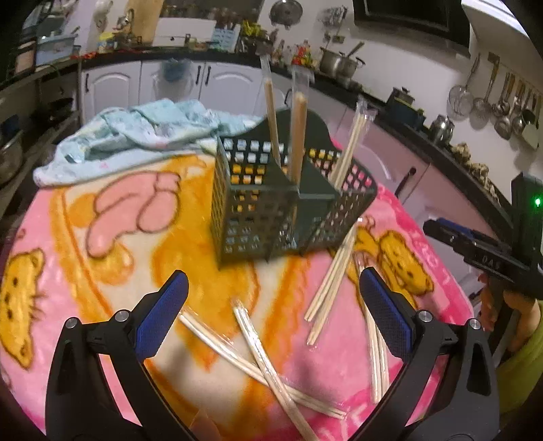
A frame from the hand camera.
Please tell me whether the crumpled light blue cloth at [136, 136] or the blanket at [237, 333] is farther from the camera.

The crumpled light blue cloth.

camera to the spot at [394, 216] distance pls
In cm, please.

40.5 cm.

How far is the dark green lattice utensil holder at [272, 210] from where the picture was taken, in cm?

19.1 cm.

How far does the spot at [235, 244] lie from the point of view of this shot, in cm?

20.9 cm.

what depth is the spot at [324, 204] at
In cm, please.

21.1 cm.

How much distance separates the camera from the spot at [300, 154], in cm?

16.0 cm.

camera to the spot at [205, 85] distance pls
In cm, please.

110.9 cm.

